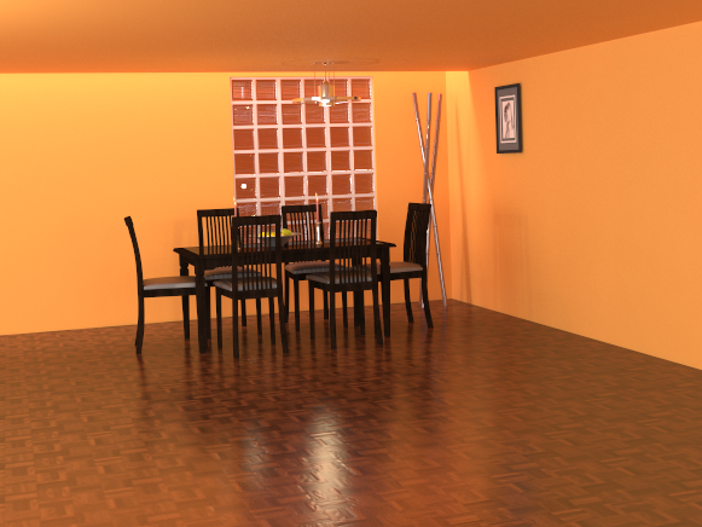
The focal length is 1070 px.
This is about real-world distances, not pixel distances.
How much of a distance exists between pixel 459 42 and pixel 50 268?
10.9ft

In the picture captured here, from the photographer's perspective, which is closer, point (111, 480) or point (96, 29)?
point (111, 480)

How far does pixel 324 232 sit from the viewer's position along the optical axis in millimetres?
7943

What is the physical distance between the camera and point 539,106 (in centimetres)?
672

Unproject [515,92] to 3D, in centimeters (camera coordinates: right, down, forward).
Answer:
(108, -113, 699)

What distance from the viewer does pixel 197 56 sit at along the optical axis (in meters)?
6.05

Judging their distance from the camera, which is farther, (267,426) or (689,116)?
(689,116)

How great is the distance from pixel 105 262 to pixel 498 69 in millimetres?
3014

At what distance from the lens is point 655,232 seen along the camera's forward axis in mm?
5597

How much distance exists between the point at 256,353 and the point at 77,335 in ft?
5.13

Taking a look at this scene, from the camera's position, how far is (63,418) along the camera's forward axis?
4.81 m

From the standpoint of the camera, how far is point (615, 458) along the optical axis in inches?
152

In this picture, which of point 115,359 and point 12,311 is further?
point 12,311

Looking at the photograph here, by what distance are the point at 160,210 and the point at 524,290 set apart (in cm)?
259

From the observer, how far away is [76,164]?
7.35 m

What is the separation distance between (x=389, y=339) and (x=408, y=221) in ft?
3.06

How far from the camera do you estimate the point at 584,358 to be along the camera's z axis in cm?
572

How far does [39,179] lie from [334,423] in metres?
3.64

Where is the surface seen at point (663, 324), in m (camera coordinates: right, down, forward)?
(1.64, 0.32, 5.59)

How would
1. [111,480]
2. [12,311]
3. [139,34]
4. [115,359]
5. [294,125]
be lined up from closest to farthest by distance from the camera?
[111,480] → [139,34] → [115,359] → [12,311] → [294,125]

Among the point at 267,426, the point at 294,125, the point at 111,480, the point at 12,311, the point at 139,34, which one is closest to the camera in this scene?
the point at 111,480

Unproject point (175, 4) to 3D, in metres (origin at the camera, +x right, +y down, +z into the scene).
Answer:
(-0.67, -0.99, 4.06)

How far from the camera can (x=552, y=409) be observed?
182 inches
